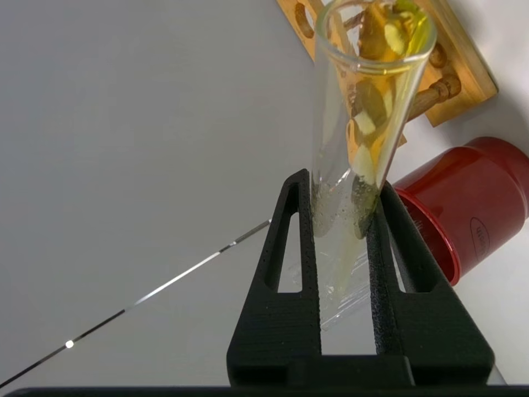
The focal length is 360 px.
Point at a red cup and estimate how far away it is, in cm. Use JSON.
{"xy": [473, 192], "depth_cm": 23.1}
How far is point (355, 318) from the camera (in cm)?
43.2
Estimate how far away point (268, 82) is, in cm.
43.2
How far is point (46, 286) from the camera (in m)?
0.361
